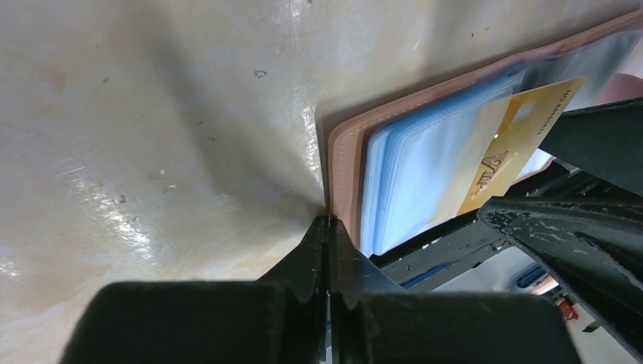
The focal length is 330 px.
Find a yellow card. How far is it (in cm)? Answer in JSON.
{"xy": [537, 106], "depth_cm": 13.7}
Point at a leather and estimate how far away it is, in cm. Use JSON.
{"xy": [349, 136], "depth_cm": 10.8}
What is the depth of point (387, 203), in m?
0.135
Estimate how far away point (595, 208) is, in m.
0.108
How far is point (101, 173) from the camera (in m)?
0.083
